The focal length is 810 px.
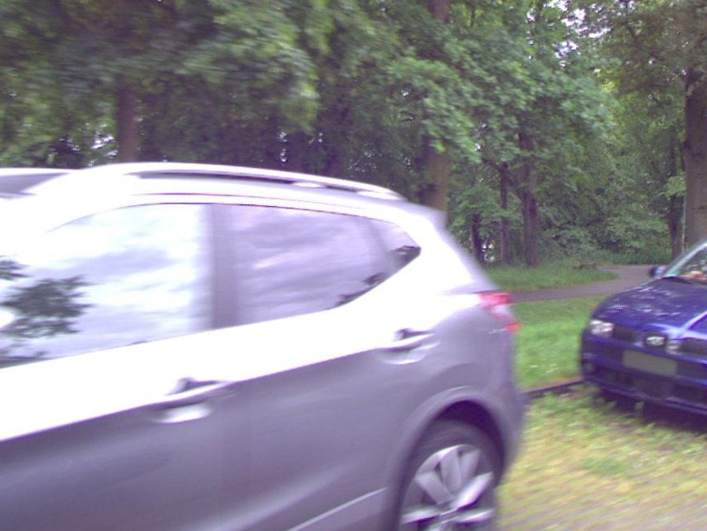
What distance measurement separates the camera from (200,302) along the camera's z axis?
12.9 ft

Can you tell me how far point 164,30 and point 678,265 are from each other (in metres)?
4.89

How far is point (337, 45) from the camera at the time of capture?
9104mm

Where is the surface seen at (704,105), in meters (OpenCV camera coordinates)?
(8.52, -3.77, 19.88)

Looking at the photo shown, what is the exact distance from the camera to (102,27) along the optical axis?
282 inches

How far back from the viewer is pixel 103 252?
2.21 m

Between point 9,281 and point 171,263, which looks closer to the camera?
point 9,281

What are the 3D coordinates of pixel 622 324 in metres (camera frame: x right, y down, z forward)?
(1.99, 0.42, 6.15)

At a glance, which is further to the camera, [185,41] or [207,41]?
[185,41]

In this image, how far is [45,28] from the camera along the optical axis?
24.9 ft

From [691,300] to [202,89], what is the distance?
668cm

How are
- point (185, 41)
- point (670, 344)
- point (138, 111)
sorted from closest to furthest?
1. point (670, 344)
2. point (185, 41)
3. point (138, 111)

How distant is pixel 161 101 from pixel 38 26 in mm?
3811

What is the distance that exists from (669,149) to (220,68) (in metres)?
34.3

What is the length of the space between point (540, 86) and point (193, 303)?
973cm

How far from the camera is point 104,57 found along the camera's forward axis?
7.00m

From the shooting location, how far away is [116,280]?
226cm

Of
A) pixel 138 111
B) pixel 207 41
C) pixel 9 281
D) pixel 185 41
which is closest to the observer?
pixel 9 281

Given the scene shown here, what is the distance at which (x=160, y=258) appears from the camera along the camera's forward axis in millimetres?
2256

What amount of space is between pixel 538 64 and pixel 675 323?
8177mm

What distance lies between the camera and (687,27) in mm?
16529

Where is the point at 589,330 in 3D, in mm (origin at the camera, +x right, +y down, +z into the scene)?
(1829, 478, 6437)

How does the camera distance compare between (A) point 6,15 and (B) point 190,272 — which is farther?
(A) point 6,15
